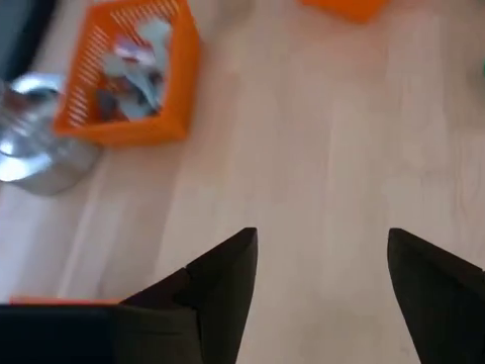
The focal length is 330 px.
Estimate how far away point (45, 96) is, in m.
0.324
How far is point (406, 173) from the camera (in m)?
0.262
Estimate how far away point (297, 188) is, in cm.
27.8
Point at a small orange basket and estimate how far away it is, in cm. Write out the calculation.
Location: (113, 16)
Edge pixels: (73, 62), (196, 80)
Span in the image = √((196 − 73)² + (80 − 62)²) = 124 px
Physical span ≈ 11.8 cm
Distance = focal length × physical span ÷ span in the image = 330 × 11.8 ÷ 124 = 31.4 cm
